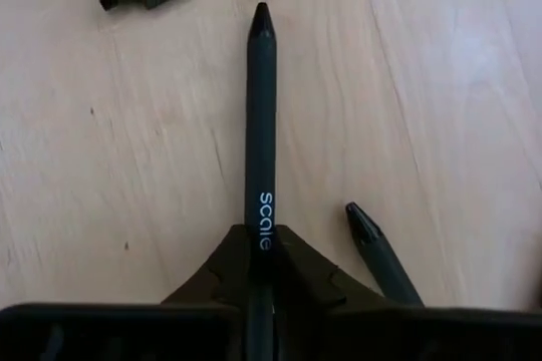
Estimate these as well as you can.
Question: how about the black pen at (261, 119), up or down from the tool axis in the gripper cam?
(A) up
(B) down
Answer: A

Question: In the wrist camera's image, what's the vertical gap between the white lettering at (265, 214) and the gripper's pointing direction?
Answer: 0.6 in up

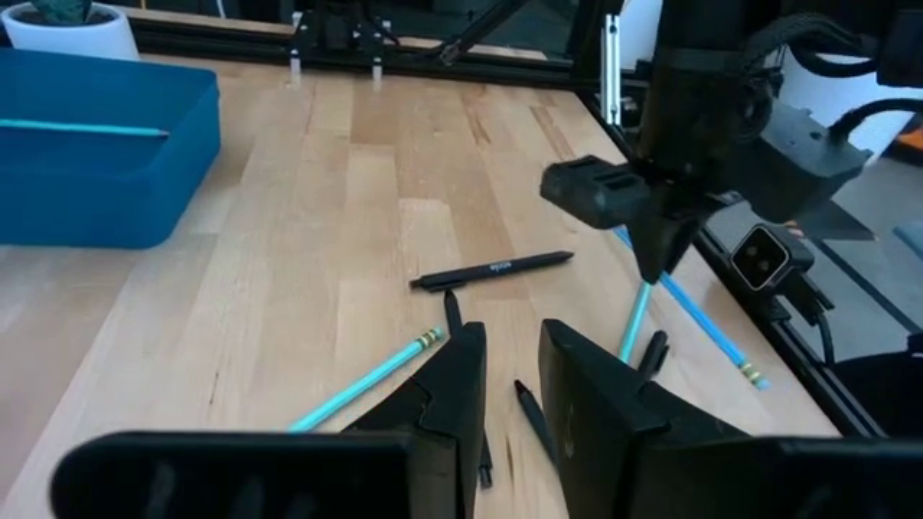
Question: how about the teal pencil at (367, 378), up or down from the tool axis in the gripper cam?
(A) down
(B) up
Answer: A

